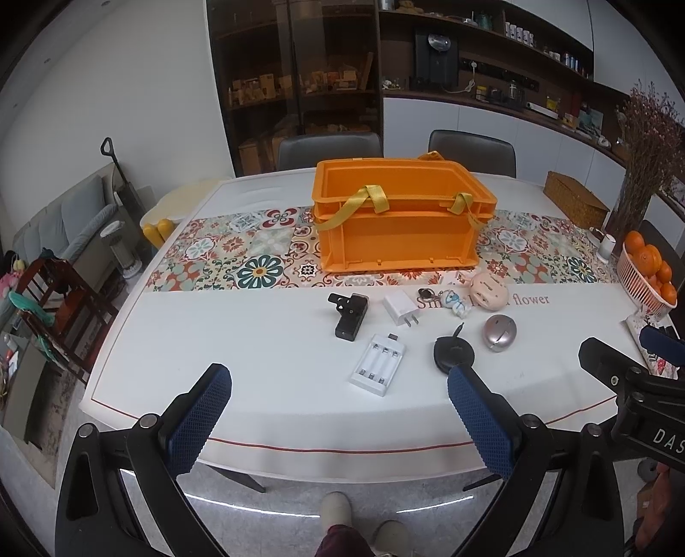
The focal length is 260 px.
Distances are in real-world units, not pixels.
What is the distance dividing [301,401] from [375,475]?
0.419ft

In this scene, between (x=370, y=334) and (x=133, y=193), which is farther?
(x=133, y=193)

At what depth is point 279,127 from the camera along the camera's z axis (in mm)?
1299

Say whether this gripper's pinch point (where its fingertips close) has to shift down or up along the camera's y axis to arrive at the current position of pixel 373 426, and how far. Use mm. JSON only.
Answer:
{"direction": "down", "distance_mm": 121}

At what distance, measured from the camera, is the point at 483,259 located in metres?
0.47

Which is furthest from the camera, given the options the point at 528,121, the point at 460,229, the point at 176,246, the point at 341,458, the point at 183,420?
the point at 528,121

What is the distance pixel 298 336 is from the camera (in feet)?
1.22

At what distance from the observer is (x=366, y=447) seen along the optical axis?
10.19 inches

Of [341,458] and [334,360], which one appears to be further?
[334,360]

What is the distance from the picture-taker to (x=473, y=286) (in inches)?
14.88

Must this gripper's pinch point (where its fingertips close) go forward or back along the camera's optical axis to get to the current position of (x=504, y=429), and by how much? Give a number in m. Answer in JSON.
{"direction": "back", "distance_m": 0.067}

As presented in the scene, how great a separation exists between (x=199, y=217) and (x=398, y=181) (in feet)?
1.82

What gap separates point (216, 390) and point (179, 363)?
12.77 inches

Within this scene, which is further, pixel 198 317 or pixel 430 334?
pixel 198 317

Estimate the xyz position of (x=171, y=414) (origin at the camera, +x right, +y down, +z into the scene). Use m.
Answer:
(-0.057, 0.041, 0.069)

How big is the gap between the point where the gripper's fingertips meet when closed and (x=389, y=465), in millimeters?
199

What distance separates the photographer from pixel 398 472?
0.766ft

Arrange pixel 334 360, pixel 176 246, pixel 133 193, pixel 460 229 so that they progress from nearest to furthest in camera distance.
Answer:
1. pixel 334 360
2. pixel 460 229
3. pixel 176 246
4. pixel 133 193

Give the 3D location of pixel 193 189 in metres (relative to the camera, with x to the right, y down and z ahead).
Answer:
(-1.021, -0.715, 1.534)

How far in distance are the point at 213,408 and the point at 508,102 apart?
6.247 ft

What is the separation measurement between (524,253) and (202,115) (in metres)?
1.91

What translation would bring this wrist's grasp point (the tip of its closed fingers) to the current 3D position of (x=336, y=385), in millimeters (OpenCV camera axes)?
(-3, 83, 186)

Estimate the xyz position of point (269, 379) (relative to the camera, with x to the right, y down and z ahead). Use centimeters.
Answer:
(-9.2, 11.6, 32.5)

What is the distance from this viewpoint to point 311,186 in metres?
0.74

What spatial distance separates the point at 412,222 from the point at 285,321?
0.815 feet

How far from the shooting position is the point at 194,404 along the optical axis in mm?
77

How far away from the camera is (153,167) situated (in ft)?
4.92
